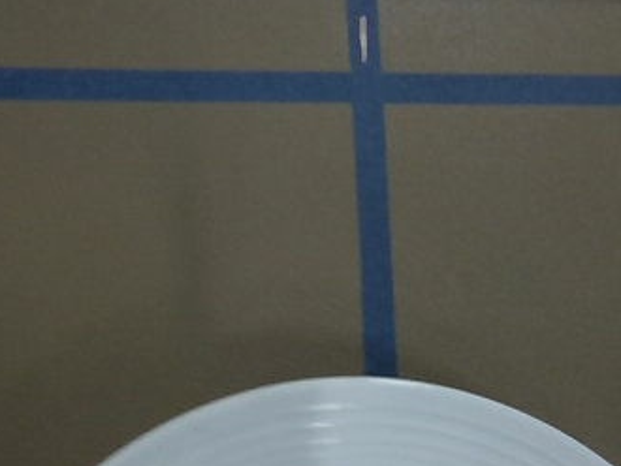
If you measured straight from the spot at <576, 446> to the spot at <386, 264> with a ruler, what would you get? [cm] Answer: Looks like 7.8 cm.
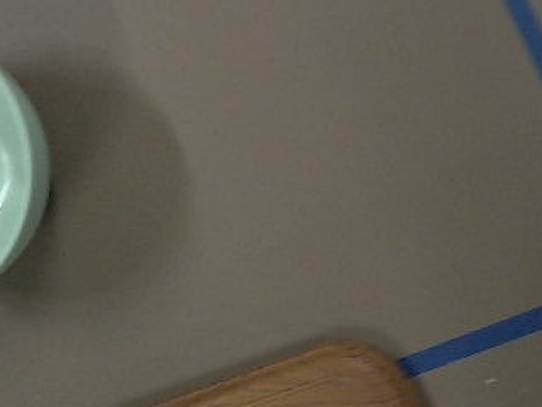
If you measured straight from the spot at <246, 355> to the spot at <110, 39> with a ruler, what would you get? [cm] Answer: Looks like 17.5 cm.
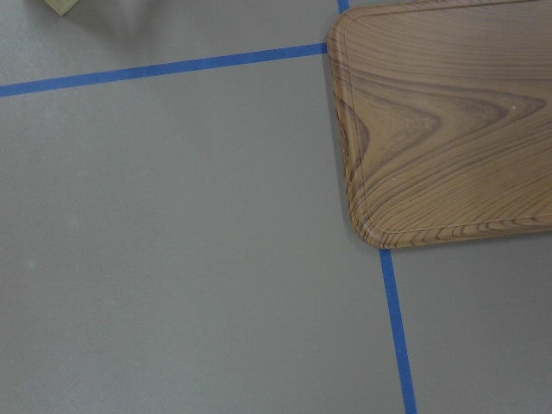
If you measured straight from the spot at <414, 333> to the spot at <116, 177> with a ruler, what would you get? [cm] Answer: Looks like 29.1 cm.
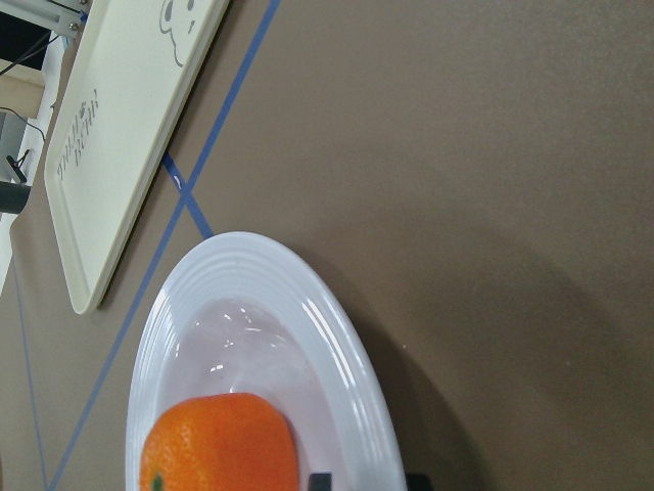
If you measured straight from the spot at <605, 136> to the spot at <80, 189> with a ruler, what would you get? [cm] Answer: Looks like 50.6 cm.
